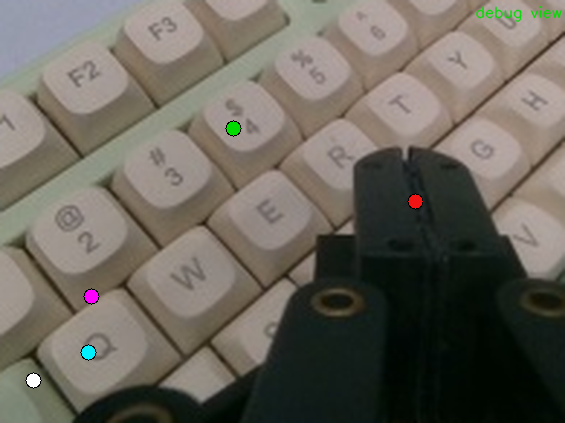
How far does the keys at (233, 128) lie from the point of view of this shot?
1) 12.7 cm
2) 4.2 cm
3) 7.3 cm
1
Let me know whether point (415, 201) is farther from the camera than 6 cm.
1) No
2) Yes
2
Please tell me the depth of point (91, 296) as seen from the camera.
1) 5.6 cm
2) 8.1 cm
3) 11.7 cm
3
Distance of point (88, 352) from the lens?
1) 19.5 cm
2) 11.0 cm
2
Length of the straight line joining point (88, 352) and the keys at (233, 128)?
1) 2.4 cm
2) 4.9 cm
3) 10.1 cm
2
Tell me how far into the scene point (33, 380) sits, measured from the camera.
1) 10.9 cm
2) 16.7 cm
1
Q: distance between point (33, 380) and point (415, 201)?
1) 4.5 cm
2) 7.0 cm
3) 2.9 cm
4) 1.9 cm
2
